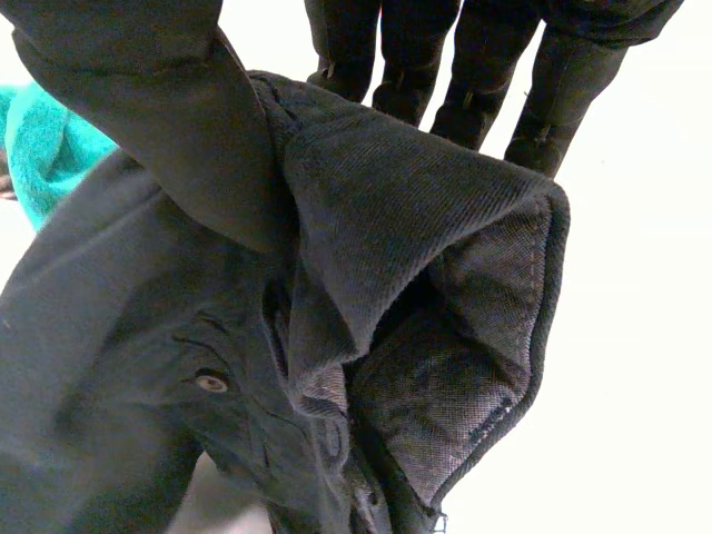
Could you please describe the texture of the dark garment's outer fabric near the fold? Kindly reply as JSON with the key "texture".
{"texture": "fine diagonal ribbing"}
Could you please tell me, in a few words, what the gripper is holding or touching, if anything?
A dark fabric garment
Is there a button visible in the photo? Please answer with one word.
Yes
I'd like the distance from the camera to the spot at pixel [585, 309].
65.2 cm
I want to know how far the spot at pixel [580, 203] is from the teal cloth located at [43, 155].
69.9 cm
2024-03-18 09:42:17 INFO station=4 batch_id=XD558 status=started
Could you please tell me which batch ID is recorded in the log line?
The batch ID recorded in the log line is XD558.
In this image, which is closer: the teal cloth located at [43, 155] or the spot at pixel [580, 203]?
the teal cloth located at [43, 155]
